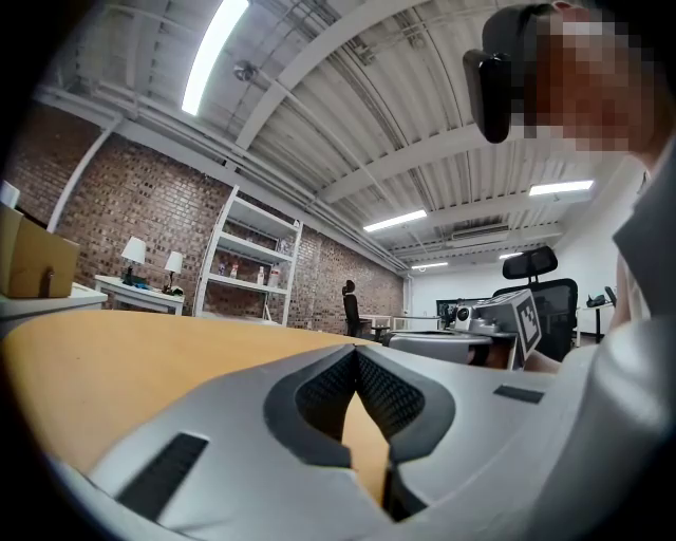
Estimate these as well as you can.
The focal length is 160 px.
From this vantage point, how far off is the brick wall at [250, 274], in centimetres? I'd estimate 202.5 centimetres.
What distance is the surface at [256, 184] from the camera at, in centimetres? About 201.3 centimetres from the camera.
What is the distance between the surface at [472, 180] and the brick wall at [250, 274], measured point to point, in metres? 3.733 metres or so.
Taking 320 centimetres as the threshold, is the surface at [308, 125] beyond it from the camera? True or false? False.
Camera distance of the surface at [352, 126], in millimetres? The camera is 1563 millimetres from the surface at [352, 126].
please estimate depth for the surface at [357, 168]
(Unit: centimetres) The depth is 219.3 centimetres.
